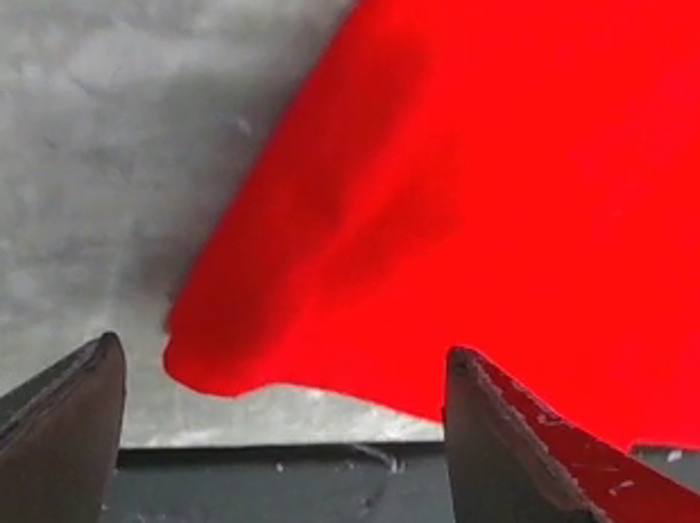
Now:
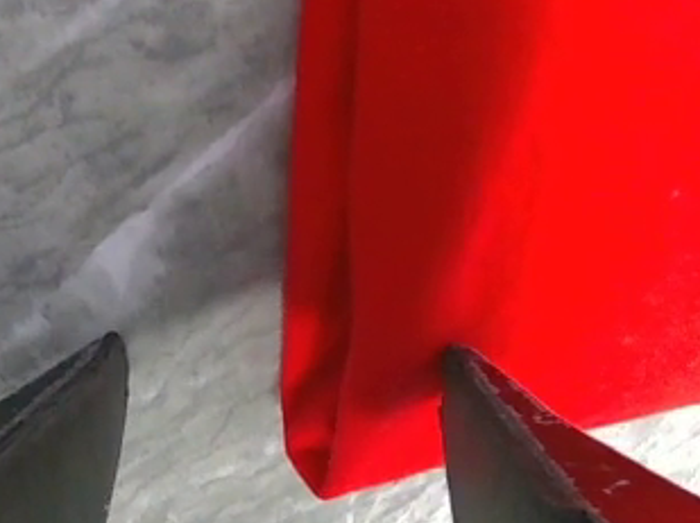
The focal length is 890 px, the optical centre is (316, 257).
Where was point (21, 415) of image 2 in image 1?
on the gripper
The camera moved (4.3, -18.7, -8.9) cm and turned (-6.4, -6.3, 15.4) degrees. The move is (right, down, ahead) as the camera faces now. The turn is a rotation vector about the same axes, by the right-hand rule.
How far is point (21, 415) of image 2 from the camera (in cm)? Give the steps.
Same point in image 1: it moves with the camera, so can't triangulate
Estimated depth ≈ 10.7 cm
